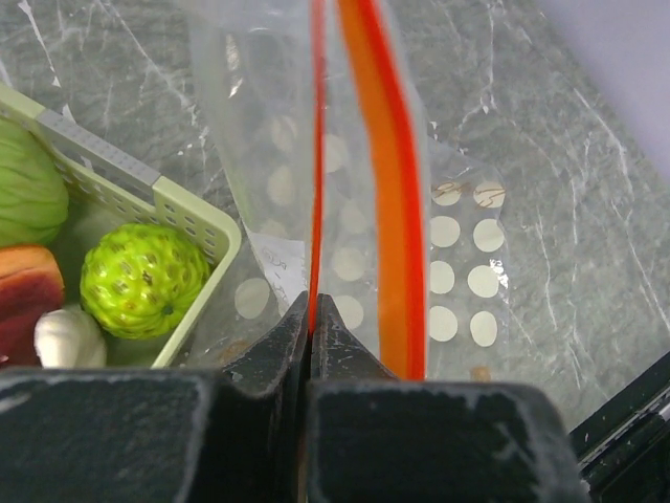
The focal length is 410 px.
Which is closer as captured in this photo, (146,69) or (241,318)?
(241,318)

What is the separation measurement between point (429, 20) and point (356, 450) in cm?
56.1

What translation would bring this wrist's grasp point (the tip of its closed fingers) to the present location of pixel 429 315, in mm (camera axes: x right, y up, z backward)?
(81, -34, -204)

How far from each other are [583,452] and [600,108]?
1.373 ft

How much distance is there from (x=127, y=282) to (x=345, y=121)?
256mm

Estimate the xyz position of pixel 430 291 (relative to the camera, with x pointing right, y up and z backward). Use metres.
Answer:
(0.085, -0.033, -0.362)

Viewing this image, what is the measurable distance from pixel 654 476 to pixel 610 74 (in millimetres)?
495

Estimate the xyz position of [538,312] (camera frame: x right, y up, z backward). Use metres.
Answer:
(0.195, -0.056, -0.388)

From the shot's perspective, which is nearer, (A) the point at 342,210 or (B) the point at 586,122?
(A) the point at 342,210

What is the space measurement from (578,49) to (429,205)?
417 millimetres

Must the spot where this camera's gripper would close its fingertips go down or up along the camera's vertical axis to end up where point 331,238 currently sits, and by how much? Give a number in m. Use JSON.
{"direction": "up", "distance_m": 0.032}

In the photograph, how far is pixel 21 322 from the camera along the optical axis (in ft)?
0.676

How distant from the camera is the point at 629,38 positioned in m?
0.526

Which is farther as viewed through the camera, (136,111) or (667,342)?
(667,342)

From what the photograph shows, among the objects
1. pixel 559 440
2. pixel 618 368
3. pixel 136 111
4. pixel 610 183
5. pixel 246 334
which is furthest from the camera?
pixel 610 183

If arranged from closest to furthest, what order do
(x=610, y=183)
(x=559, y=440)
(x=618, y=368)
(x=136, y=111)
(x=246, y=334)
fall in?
1. (x=559, y=440)
2. (x=246, y=334)
3. (x=136, y=111)
4. (x=618, y=368)
5. (x=610, y=183)

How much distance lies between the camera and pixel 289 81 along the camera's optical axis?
15.80 inches

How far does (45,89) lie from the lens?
13.18 inches

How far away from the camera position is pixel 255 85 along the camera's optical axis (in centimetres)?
39.0

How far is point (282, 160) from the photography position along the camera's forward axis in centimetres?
36.9

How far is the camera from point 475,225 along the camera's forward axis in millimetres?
370

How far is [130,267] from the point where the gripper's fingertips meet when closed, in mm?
141

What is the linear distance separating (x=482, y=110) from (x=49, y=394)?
501 mm

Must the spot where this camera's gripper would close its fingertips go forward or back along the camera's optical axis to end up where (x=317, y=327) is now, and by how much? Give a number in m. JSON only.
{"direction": "back", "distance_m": 0.032}

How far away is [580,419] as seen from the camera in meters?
0.362

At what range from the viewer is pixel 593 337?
0.395 meters

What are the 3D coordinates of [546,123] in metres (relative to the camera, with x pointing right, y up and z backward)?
(0.254, 0.156, -0.485)
